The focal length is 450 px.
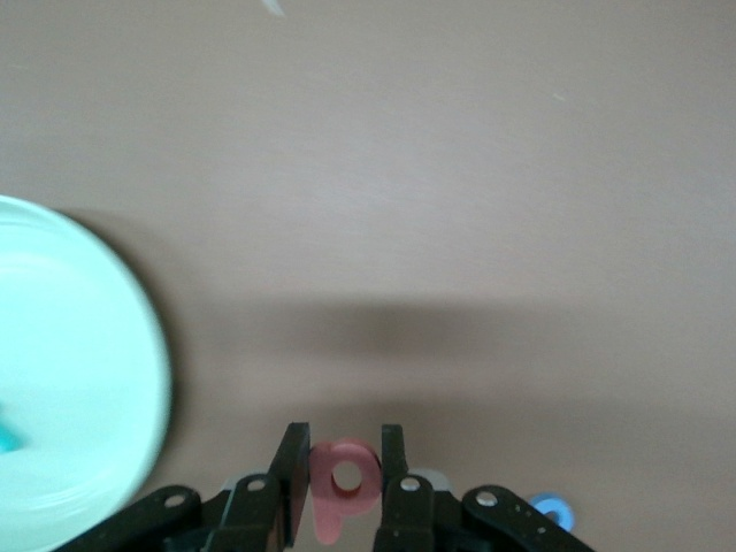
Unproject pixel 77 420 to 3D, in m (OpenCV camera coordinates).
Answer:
(-0.171, 0.081, 0.257)

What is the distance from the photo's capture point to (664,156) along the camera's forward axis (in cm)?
24.1

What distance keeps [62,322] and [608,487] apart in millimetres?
329

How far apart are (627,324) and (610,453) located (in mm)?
75

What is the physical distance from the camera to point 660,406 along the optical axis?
9.87 inches

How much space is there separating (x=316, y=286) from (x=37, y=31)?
212mm

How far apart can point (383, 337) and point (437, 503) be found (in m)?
0.140

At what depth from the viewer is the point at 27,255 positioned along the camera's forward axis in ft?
0.827

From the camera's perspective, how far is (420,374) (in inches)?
10.00

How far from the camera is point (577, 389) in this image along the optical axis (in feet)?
0.825

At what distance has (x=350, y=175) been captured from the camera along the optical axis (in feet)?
0.814

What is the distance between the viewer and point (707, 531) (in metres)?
0.255

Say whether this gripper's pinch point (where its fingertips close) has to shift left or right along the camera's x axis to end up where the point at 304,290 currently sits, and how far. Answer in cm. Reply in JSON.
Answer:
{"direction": "left", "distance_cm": 2.8}

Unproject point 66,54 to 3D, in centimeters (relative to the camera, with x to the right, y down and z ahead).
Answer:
(-17.2, -12.7, 24.9)

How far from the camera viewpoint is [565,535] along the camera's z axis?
0.312 feet

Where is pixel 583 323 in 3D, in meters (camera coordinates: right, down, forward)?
(0.119, 0.024, 0.249)

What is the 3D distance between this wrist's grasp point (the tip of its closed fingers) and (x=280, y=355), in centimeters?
10.2

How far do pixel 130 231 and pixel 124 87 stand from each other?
8.1 cm

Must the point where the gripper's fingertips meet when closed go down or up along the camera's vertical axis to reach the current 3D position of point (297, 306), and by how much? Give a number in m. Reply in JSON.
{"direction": "up", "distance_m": 0.048}

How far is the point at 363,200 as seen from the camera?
0.249 metres

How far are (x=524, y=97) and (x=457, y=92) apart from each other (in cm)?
3.7

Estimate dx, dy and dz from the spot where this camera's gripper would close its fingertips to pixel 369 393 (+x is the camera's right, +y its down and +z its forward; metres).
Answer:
(0.009, 0.002, 0.091)
